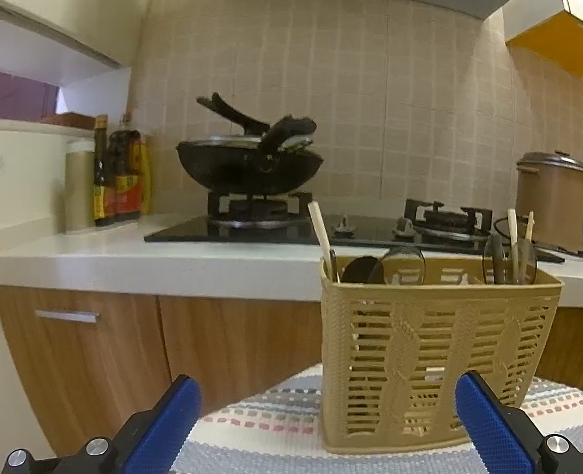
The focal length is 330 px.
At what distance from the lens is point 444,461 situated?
0.629ft

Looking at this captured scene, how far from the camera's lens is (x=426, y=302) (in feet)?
0.601

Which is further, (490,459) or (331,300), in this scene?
(331,300)

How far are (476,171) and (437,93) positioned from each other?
277mm

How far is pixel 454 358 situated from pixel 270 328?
258 millimetres

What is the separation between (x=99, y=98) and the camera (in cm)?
90.6

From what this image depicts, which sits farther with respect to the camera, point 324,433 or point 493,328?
point 324,433

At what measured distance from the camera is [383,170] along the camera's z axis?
93.2cm

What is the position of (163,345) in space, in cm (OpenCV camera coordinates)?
(-18.6, 14.6, 42.3)

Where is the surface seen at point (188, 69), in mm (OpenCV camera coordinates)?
(-333, -539, 911)

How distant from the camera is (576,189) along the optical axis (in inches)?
22.08

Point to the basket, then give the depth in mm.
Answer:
[439, 355], 192 mm

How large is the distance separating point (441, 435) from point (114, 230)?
66.0 cm

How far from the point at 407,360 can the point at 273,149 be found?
0.404 metres

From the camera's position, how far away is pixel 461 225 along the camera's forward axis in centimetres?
62.3

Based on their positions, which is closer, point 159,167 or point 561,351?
point 561,351

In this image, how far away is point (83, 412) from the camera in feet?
1.504

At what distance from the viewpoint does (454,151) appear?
905 mm
